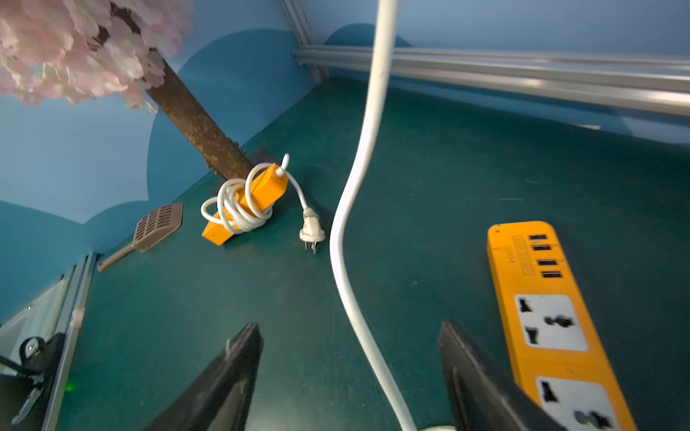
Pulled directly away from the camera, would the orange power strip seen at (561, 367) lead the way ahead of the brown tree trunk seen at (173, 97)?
no
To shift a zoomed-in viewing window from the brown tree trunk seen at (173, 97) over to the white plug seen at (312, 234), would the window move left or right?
right
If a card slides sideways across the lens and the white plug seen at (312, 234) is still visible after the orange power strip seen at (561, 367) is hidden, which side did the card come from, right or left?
right
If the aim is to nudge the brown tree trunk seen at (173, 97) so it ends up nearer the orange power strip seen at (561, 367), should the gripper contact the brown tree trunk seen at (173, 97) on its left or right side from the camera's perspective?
left
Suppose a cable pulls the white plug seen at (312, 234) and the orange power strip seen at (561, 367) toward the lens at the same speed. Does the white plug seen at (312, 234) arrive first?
no
